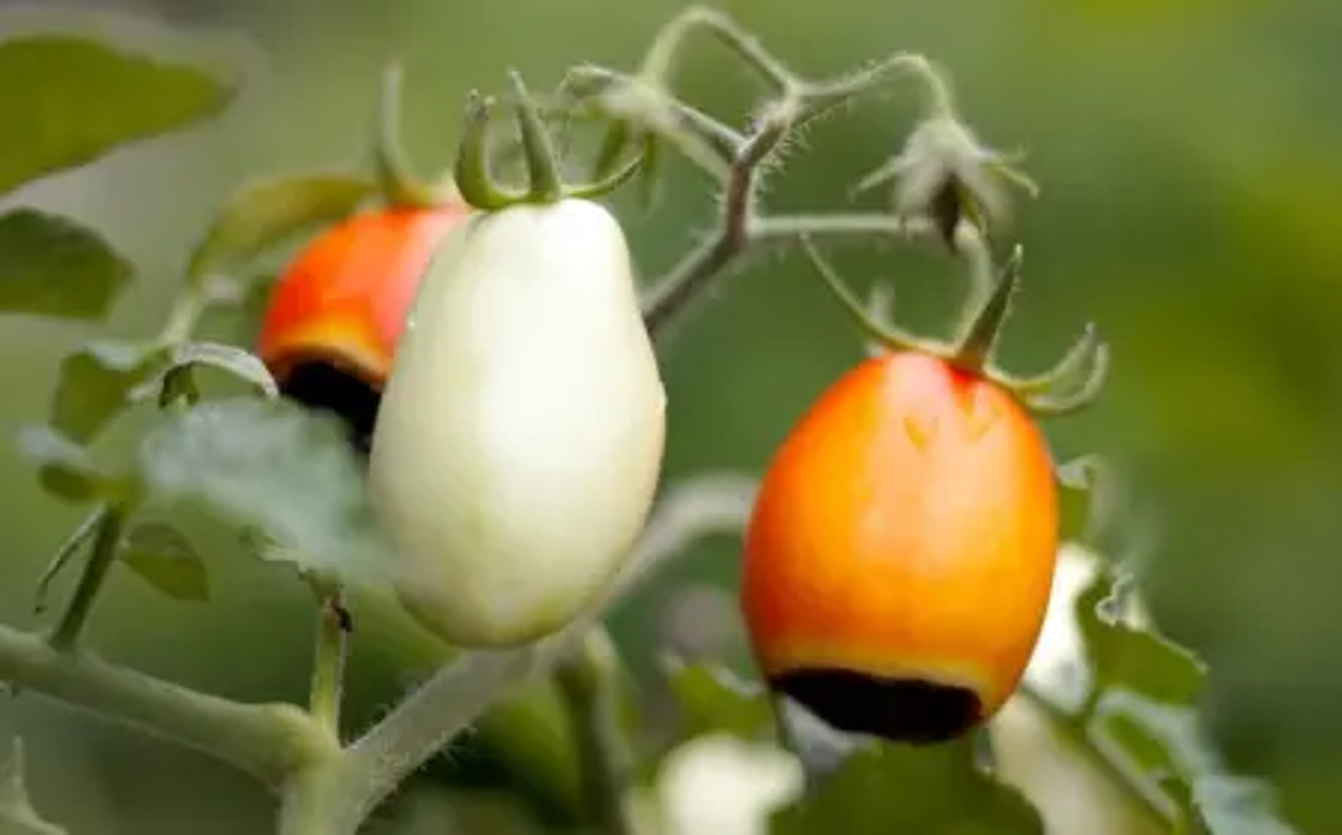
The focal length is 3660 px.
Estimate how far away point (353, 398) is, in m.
0.563
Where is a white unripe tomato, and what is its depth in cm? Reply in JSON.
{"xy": [520, 427], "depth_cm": 48.5}
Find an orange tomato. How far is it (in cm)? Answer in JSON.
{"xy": [902, 553], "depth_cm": 51.7}
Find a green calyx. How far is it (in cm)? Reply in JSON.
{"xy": [982, 338], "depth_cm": 53.9}
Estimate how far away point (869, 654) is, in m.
0.515
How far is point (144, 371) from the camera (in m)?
0.516
